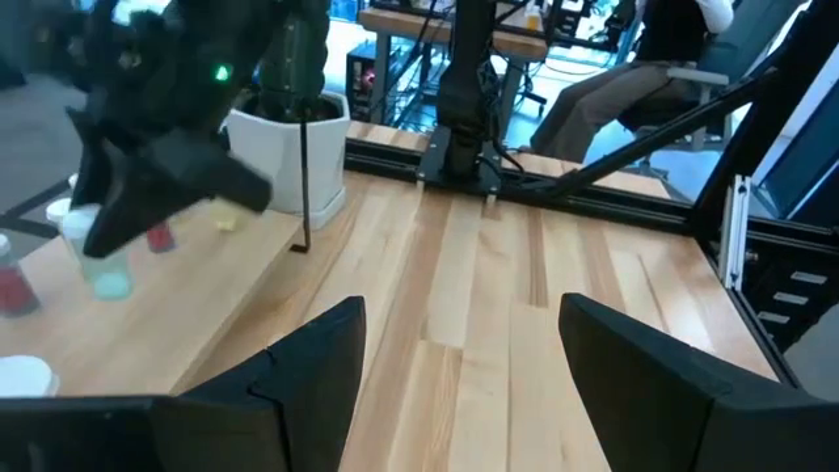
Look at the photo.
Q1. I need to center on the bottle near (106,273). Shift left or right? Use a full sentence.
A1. With respect to the fingers, the bottle near (106,273) is located on the left.

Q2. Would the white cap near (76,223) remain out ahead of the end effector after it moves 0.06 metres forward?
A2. yes

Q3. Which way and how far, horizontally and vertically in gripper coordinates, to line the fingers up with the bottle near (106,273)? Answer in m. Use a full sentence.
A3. To line the gripper up with the bottle near (106,273) in its own frame, it should move 0.221 metres left and 0.061 metres down.

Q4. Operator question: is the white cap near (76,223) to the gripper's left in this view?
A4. yes

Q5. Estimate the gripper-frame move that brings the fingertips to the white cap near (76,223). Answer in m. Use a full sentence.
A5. In the gripper frame, the offset from the fingertips to the white cap near (76,223) is 0.217 metres left, 0.021 metres down and 0.141 metres forward.

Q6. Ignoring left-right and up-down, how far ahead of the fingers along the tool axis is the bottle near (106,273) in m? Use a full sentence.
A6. Ignoring sideways offset, the bottle near (106,273) is ahead of the fingertips along the tool axis by 0.158 metres.

